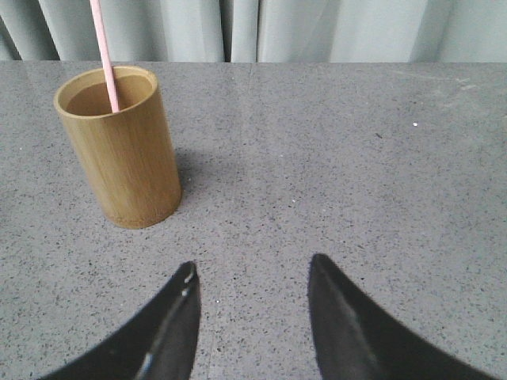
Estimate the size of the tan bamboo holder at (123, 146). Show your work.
Actual size ≈ 14.7 cm
Opposite edges: (95, 70), (162, 219)
Size in the image = √((162 − 95)² + (219 − 70)²) = 163 px
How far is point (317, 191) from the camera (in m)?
0.408
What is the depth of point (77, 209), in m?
0.395
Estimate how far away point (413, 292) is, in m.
0.319
